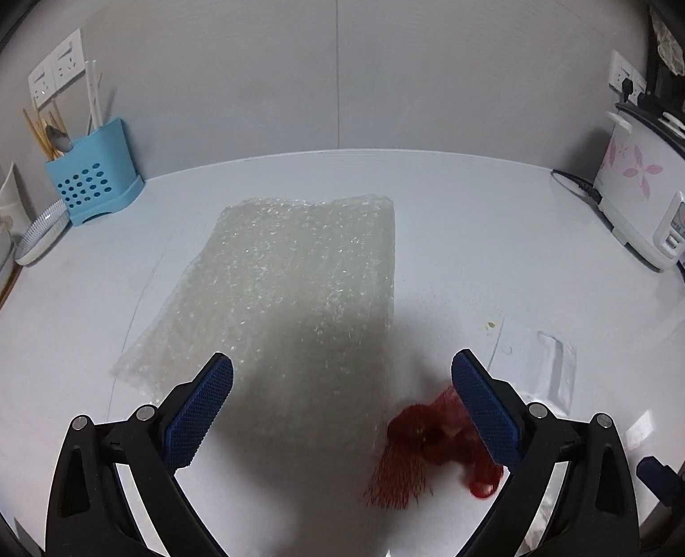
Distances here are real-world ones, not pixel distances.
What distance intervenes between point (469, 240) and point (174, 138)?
41.6 cm

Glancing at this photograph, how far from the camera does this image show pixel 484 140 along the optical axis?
36.0cm

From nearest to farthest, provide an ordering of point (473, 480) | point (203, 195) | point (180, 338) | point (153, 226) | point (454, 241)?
point (473, 480)
point (180, 338)
point (454, 241)
point (153, 226)
point (203, 195)

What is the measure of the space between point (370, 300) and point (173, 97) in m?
0.376

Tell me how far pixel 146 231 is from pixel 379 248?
10.55 inches

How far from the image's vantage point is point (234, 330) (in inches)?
7.15

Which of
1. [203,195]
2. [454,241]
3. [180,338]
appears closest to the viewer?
[180,338]

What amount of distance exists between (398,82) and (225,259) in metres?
0.310

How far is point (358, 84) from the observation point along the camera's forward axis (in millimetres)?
295

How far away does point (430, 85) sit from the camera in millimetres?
296

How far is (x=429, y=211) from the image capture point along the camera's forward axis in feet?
0.891

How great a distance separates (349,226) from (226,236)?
11.8cm

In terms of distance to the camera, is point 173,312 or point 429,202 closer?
point 173,312

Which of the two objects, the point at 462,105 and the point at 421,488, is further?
the point at 462,105

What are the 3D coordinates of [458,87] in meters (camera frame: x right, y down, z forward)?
(0.165, -0.272, 0.294)

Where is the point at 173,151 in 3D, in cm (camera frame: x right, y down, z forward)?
(-25.8, -19.5, 33.0)

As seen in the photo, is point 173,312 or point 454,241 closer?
point 173,312

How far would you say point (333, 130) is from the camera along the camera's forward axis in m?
0.347

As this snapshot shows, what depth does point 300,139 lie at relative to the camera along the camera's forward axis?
352 millimetres

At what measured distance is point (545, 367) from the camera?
15.5 centimetres

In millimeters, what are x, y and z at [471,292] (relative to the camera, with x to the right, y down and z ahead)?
(104, 11, 203)

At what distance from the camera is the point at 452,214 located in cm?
27.0

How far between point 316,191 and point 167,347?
0.219 m
